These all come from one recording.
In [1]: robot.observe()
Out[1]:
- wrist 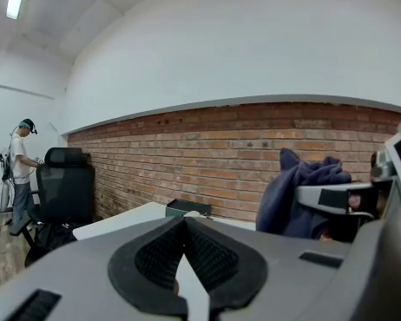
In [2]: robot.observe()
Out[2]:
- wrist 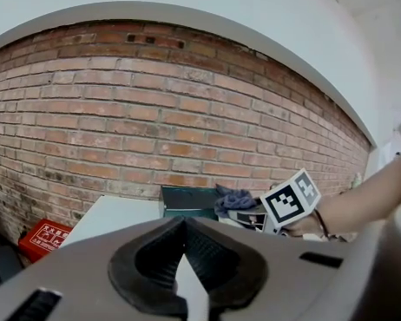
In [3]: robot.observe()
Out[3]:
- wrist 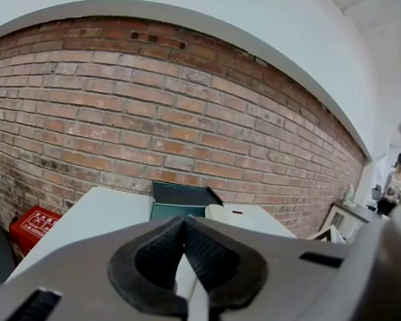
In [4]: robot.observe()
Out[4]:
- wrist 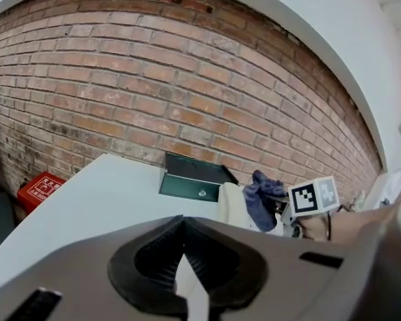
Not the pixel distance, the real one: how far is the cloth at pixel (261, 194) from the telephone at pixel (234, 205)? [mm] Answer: 126 mm
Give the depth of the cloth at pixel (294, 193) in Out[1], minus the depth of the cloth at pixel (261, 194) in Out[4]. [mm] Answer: -199 mm
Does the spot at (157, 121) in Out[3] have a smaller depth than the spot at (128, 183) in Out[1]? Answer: Yes
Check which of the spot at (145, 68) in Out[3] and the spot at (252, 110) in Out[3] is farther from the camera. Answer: The spot at (252, 110) in Out[3]
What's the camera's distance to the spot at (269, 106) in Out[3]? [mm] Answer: 574 mm
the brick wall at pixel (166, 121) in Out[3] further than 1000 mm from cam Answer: No
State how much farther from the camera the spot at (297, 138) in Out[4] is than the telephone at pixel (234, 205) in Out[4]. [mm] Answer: 265 mm
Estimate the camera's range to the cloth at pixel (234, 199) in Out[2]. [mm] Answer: 313 mm
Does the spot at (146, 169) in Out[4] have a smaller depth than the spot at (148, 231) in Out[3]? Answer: No
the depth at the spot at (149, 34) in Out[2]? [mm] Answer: 349 mm
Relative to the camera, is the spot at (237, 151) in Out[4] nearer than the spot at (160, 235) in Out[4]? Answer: No
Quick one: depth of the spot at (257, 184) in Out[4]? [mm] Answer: 385 mm
